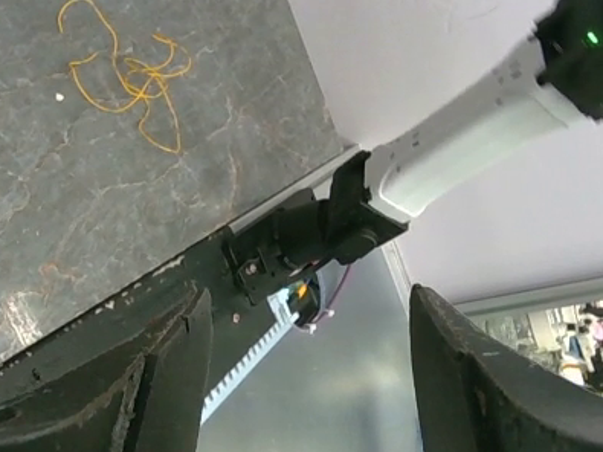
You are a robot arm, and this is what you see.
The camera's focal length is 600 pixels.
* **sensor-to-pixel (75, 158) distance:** 0.449m
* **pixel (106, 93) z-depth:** 0.491m
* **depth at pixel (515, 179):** 0.827m
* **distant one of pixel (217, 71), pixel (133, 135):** pixel (217, 71)
